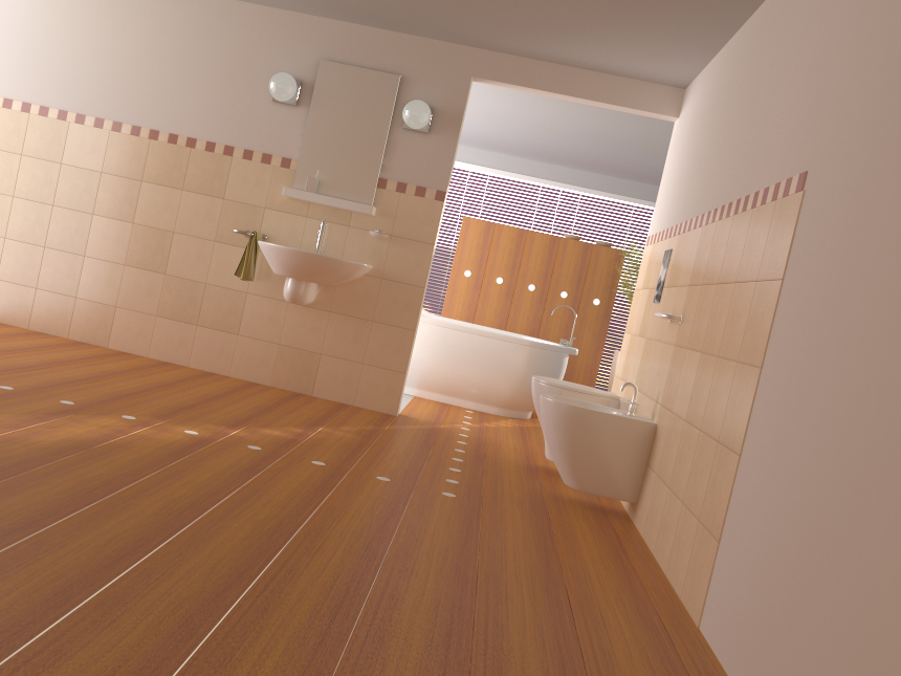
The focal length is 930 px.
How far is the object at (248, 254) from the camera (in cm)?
556.0
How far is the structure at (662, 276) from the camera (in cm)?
475.5
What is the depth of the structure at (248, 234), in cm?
556.3
